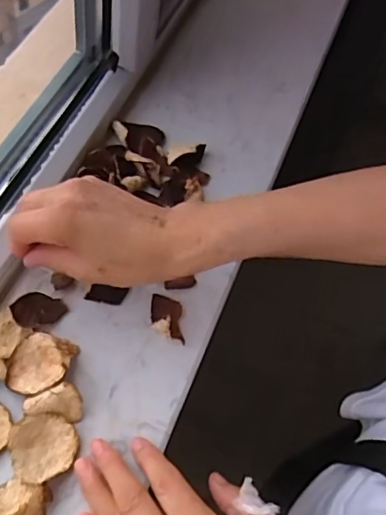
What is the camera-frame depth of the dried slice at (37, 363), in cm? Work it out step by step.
Opposite edges: (55, 336), (20, 394)
True size across the view ≈ 4.8 cm
Apparent size = sqrt((55 - 20)^2 + (394 - 336)^2) = 68 px
Focal length ≈ 530 px
Distance = focal length * true size / apparent size = 530 * 4.8 / 68 = 37.4 cm
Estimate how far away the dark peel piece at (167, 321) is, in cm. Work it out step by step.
Opposite edges: (152, 294), (184, 344)
True size across the view ≈ 4.4 cm
Apparent size = sqrt((184 - 152)^2 + (344 - 294)^2) = 59 px
Distance = focal length * true size / apparent size = 530 * 4.4 / 59 = 39.5 cm
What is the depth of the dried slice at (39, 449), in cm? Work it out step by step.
Opposite edges: (7, 447), (79, 447)
True size across the view ≈ 4.7 cm
Apparent size = 79 - 7 = 72 px
Distance = focal length * true size / apparent size = 530 * 4.7 / 72 = 34.6 cm
